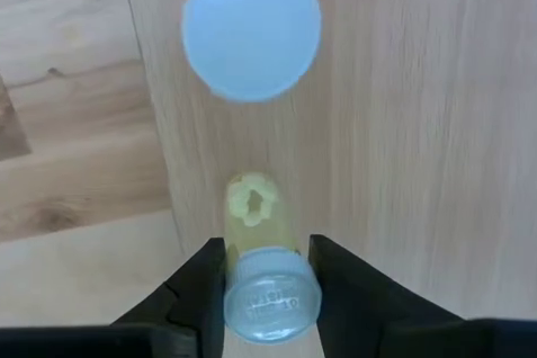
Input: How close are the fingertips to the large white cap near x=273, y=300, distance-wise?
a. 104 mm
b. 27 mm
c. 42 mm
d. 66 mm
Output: b
